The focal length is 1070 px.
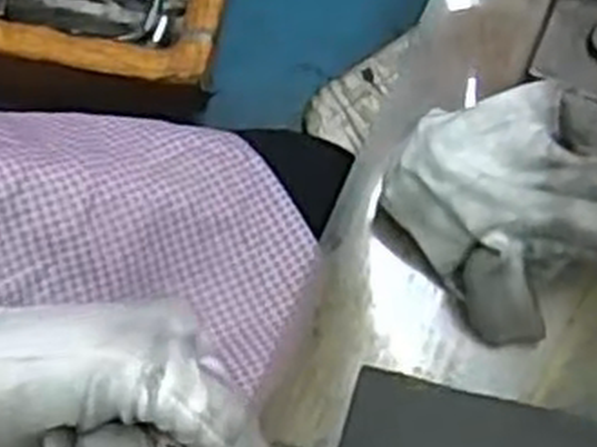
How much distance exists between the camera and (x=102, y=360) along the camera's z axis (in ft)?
1.012

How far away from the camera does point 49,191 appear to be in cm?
52.9

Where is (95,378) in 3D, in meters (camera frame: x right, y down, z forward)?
(-0.059, 0.045, 0.309)

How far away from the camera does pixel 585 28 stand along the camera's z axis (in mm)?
445

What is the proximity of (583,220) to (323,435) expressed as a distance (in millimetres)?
130

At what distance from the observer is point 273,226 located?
589mm

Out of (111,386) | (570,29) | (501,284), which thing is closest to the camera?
(111,386)

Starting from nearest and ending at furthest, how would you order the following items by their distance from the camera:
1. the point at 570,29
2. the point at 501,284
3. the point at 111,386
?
the point at 111,386
the point at 501,284
the point at 570,29

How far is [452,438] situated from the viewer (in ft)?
1.368

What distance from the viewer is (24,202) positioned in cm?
52.0

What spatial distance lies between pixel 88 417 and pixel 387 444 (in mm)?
142

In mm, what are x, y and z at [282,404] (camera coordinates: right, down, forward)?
(-7, 73, 430)

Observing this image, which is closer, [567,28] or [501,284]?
[501,284]

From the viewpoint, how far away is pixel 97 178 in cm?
54.8

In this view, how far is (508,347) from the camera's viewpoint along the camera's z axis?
0.433 meters

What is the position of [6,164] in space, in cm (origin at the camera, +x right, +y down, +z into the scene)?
(-14.3, -2.9, 52.0)

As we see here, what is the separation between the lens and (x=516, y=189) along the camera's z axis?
38.3 centimetres

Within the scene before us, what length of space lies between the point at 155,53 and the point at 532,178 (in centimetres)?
37.7

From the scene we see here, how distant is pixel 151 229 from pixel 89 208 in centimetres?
3.5

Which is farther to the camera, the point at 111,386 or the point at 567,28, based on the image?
the point at 567,28

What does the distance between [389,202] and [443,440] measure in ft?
0.311

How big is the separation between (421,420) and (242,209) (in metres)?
0.200
